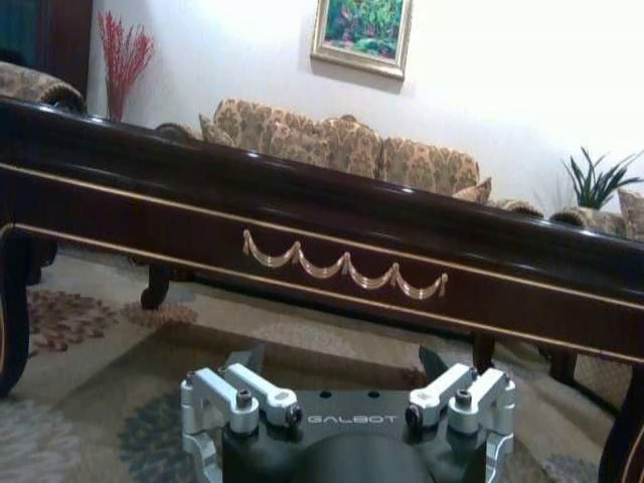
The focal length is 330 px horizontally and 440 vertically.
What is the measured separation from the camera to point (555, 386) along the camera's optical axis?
1.51 m

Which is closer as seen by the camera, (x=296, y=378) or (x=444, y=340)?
(x=296, y=378)

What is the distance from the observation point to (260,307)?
170.0cm

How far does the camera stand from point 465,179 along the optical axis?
2.38 meters

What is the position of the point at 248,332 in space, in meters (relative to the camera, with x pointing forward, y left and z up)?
(1.372, 0.328, -0.271)

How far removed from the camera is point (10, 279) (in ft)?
2.34

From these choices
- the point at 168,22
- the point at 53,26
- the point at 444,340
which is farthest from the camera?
the point at 168,22

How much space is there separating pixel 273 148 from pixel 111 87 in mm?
1368

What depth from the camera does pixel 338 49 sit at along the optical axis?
2.64 metres

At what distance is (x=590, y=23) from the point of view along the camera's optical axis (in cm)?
264.5

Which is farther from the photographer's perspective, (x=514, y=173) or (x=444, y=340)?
(x=514, y=173)

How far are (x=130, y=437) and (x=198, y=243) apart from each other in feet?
1.17

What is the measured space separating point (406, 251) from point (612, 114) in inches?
120.89

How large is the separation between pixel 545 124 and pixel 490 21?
0.78 meters

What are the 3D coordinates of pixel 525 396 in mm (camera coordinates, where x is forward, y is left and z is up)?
(1342, -830, -467)

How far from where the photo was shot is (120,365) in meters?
0.95

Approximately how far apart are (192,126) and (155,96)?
0.36 m

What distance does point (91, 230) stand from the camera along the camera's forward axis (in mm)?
698

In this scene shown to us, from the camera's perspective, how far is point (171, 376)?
37.76 inches

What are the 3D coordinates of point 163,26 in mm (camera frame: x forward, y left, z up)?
(2616, 1315, 1338)

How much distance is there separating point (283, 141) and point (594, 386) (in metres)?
1.97

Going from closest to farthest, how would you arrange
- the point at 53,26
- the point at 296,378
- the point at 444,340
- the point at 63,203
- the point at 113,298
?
the point at 63,203, the point at 296,378, the point at 113,298, the point at 444,340, the point at 53,26

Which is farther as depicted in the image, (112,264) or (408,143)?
(408,143)
